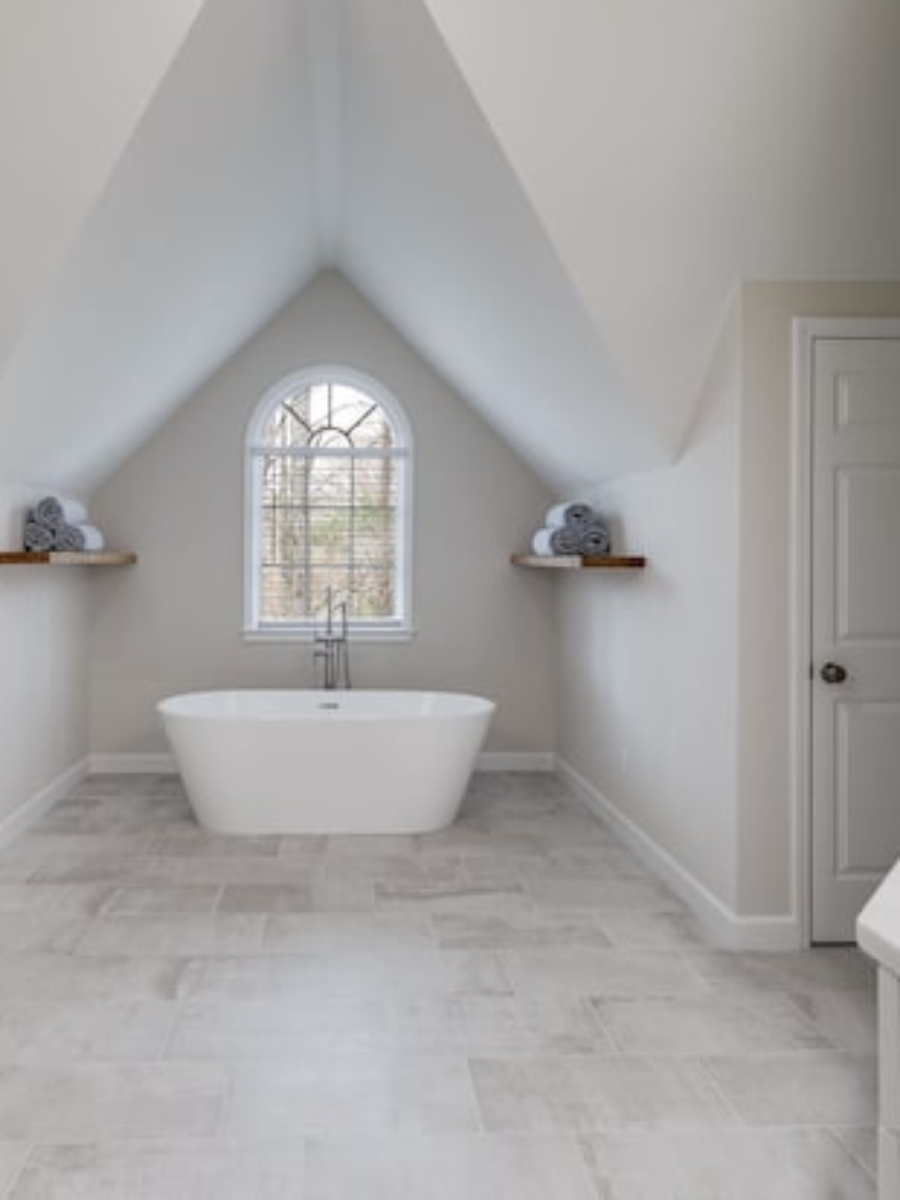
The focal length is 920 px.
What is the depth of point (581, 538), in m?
4.445
